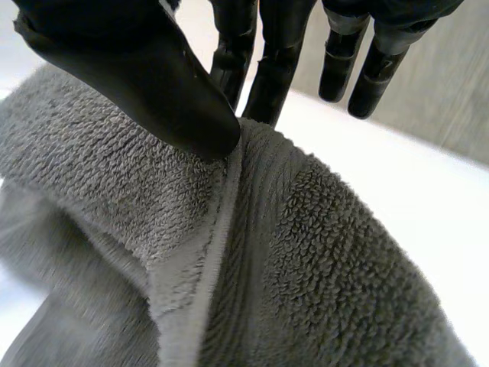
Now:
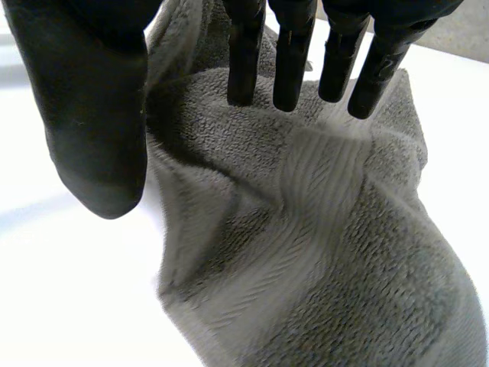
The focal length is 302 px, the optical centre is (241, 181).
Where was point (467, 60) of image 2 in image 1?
[407, 139]
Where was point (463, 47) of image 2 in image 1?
[405, 126]
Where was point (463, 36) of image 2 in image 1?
[404, 117]
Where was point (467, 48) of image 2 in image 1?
[408, 128]
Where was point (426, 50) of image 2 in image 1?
[373, 127]
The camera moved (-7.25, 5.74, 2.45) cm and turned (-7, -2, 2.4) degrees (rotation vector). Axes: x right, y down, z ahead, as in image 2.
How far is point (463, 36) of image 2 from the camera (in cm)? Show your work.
Match in image 1: (404, 117)
Lens distortion: small
Corrected for the turn = (404, 117) rotated by (7, 2, -2.4) degrees = (420, 68)
Disparity in x = 420 - 463 = -43 px
Pixels from centre = 420 - 241 = 179 px
Depth = (focal length · move right - pixels from centre · move ahead) / disparity = (302 · (-7.25) - 179 · 2.45) / (-43) = (-2189.5 - 438.55) / (-43) = -2628.05 / (-43) = 61.1 cm
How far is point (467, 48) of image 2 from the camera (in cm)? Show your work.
Match in image 1: (408, 128)
Lens distortion: small
Corrected for the turn = (408, 128) rotated by (7, 2, -2.4) degrees = (424, 80)
Disparity in x = 424 - 467 = -43 px
Pixels from centre = 424 - 241 = 183 px
Depth = (focal length · move right - pixels from centre · move ahead) / disparity = (302 · (-7.25) - 183 · 2.45) / (-43) = (-2189.5 - 448.35) / (-43) = -2637.85 / (-43) = 61.3 cm
